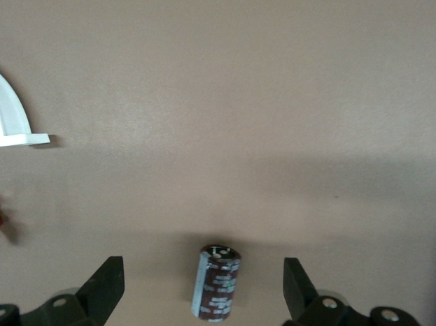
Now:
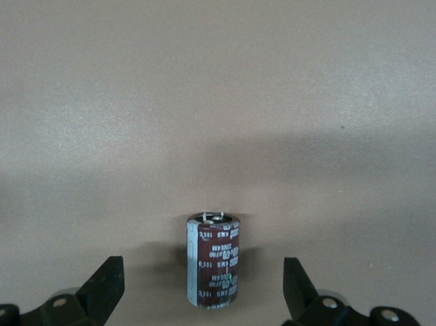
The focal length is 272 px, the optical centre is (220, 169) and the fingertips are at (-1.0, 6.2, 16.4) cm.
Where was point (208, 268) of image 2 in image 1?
[211, 291]
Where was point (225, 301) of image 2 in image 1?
[220, 317]
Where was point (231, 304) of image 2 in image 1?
[224, 319]
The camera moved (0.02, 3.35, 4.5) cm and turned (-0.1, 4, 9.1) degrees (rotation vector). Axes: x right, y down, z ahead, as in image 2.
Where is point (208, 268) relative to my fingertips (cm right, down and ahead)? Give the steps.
In image 1: (211, 291)
Lens distortion: small
Corrected for the turn = (211, 291) rotated by (0.1, -4, -9.1) degrees = (211, 292)
Parallax in y = 292 - 268 = 24 px
Pixels from centre = 292 - 169 = 123 px
Depth = (focal length × move down - pixels from centre × move ahead) / parallax = (272 × 3.35 - 123 × 4.5) / 24 = (911.2 - 553.5) / 24 = 357.7 / 24 = 14.9 cm
Right of the camera = (x - centre x) × depth / focal length = (208 - 220) × 14.9 / 272 = -0.7 cm
Down from the camera = (y - centre y) × depth / focal length = (268 - 169) × 14.9 / 272 = 5.4 cm
From the fingertips = (right, down, depth) - fingertips = (-0.7, 5.4, 14.9) - (-1.0, 6.2, 16.4) = (0.3, -0.8, -1.5) cm
Between the fingers? yes
